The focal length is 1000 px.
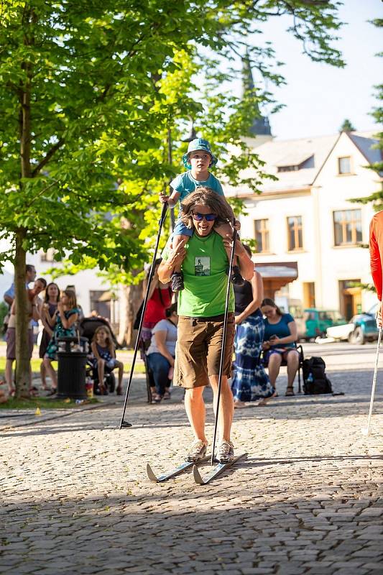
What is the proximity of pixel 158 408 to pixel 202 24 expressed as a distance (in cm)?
517

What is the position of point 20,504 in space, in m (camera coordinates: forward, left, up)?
(6.41, 1.09, -1.39)

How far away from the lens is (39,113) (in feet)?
46.5

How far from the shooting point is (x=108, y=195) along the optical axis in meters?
14.5

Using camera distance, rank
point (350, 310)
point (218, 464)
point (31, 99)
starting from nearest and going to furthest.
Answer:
1. point (218, 464)
2. point (31, 99)
3. point (350, 310)

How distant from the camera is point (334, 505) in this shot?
5.87m

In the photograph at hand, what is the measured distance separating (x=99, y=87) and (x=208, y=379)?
7.02 meters

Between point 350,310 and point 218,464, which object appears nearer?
point 218,464

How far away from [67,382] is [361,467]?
26.7ft

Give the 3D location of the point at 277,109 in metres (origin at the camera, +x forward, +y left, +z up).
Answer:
(30.12, -2.56, 5.33)

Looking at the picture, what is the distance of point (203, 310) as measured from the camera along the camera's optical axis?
7.74 m

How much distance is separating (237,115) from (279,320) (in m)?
15.9

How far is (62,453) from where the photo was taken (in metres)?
8.82

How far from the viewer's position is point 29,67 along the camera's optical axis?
13.8 m

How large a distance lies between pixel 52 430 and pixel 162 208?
3283 millimetres

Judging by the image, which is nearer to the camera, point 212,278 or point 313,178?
point 212,278

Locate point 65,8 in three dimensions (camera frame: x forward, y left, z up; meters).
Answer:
(13.44, 1.68, 3.73)

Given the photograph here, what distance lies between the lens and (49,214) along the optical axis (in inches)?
520

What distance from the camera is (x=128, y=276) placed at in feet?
101

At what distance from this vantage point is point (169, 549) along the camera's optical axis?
499cm

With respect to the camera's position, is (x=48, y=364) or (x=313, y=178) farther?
(x=313, y=178)

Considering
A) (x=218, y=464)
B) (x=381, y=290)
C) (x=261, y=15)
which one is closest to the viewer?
(x=218, y=464)

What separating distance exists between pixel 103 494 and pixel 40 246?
800 centimetres
